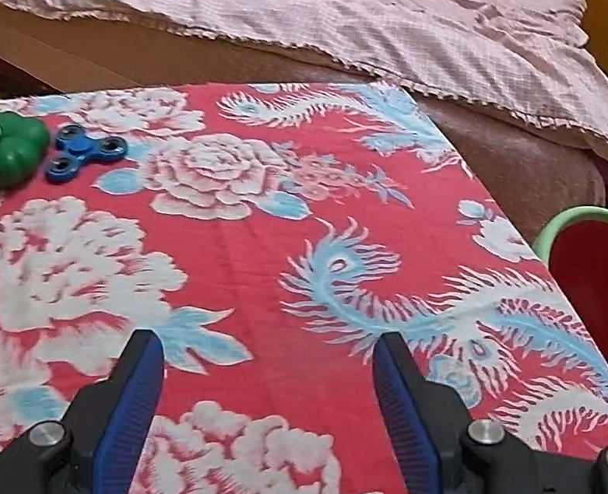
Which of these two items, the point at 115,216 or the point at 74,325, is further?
the point at 115,216

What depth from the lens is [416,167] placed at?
1.350ft

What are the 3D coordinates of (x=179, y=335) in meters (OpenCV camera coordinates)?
(-0.070, 0.051, 0.261)

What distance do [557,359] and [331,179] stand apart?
22.1 centimetres

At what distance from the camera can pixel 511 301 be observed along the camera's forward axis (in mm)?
313

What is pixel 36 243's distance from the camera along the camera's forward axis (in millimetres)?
287

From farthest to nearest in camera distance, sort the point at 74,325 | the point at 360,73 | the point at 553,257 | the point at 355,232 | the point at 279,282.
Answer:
1. the point at 360,73
2. the point at 553,257
3. the point at 355,232
4. the point at 279,282
5. the point at 74,325

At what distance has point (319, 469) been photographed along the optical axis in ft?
0.72

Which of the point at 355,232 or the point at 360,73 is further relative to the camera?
the point at 360,73

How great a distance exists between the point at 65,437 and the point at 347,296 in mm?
237

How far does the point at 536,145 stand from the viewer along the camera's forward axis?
699 mm

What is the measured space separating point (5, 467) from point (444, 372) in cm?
24.7

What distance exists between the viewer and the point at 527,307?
1.021 ft

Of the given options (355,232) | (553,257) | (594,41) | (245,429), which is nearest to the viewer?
(245,429)

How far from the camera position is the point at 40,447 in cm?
6.9

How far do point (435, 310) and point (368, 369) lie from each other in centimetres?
6.7

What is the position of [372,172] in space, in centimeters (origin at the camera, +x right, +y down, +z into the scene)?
(5.8, -6.2, 39.6)

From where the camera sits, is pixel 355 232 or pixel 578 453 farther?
pixel 355 232

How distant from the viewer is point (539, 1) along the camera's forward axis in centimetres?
126.9

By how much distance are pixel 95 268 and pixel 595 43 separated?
2.94m

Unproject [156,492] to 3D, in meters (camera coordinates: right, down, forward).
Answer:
(-0.068, 0.117, 0.198)

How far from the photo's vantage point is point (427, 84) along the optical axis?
74.2cm

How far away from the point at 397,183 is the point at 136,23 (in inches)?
30.26
